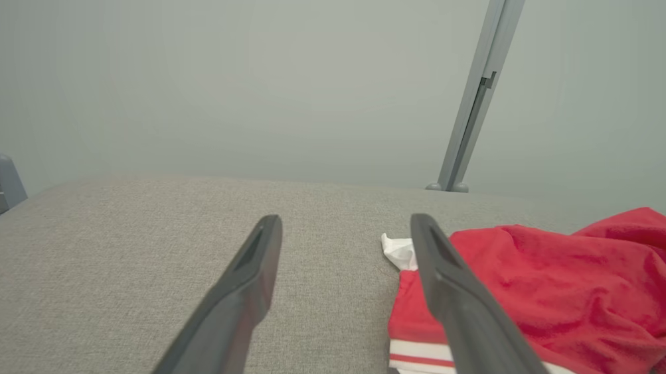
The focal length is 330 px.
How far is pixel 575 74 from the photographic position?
2.181 ft

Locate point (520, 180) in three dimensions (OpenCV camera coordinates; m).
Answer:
(0.470, -0.018, 0.786)

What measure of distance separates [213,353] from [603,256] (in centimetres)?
29.5

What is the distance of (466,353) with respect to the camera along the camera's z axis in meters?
0.06

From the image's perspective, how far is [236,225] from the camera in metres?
0.34

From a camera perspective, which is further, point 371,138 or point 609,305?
point 371,138

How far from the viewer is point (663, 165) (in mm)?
767

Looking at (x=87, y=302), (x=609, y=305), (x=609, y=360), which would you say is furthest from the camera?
(x=87, y=302)

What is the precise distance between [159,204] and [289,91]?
38.1 cm

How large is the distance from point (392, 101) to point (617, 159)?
606 millimetres

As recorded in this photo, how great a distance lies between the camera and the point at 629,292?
0.708 ft

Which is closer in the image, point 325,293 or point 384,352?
point 384,352

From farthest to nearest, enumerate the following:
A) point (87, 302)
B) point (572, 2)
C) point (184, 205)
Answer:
1. point (572, 2)
2. point (184, 205)
3. point (87, 302)

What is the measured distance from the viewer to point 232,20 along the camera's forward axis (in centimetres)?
60.8

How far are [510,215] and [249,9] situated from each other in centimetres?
55.6

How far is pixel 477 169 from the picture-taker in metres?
0.77

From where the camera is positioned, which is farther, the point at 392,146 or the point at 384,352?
the point at 392,146

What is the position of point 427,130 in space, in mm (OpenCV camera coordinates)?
(211, -124, 715)

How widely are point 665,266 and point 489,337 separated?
10.59 inches

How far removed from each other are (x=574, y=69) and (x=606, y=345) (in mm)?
678

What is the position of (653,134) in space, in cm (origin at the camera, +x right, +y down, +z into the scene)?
(78.4, -13.0, 72.8)

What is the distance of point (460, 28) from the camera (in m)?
0.62

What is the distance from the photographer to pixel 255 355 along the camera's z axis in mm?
213
